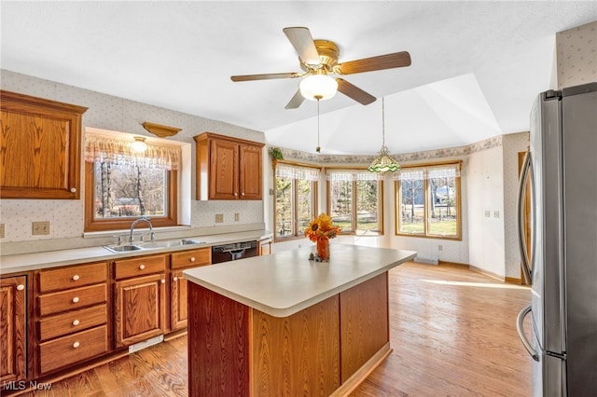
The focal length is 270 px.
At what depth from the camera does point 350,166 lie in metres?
6.10

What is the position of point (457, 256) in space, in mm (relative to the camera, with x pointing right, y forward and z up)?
(3153, 5355, -1156)

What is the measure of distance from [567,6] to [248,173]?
3193 millimetres

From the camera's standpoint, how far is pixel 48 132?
2203 mm

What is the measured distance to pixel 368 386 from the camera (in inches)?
77.9

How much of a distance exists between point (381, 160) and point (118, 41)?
11.5ft

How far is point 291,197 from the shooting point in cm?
540

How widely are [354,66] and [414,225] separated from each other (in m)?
4.94

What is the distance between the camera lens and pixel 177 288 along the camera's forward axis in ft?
8.82

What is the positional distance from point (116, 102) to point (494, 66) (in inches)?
150

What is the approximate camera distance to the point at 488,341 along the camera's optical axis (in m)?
2.57

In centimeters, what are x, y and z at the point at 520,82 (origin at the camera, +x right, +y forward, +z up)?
(234, 284, 122)

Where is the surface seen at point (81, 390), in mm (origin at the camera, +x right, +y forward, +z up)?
(-1563, 1947, -1388)

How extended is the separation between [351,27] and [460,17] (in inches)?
26.1

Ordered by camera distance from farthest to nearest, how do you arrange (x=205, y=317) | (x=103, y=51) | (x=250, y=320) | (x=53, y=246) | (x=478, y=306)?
(x=478, y=306), (x=53, y=246), (x=103, y=51), (x=205, y=317), (x=250, y=320)

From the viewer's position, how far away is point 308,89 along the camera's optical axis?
1759mm

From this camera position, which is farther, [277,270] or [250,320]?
[277,270]

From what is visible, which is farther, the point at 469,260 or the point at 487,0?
the point at 469,260

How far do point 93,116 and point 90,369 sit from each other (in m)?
2.30

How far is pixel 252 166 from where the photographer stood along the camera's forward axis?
3730 mm

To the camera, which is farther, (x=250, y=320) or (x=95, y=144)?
(x=95, y=144)

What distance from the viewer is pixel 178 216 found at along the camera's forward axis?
354 cm

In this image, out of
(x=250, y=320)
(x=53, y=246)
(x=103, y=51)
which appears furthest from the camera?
(x=53, y=246)
